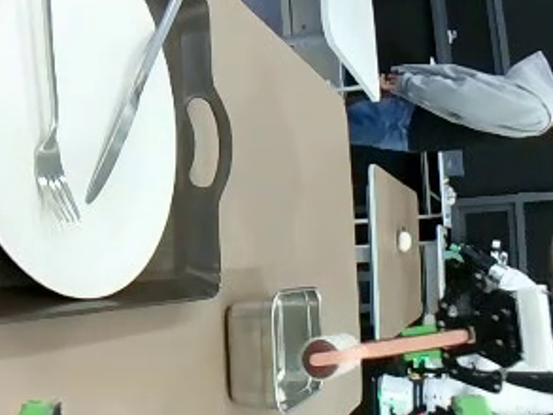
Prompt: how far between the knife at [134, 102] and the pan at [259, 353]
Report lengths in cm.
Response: 28.5

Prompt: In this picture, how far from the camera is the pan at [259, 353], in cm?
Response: 65.9

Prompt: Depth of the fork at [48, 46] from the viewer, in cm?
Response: 40.7

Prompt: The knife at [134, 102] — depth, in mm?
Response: 503

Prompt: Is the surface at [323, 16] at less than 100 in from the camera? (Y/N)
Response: Y

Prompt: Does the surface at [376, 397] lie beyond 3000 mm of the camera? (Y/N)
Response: N

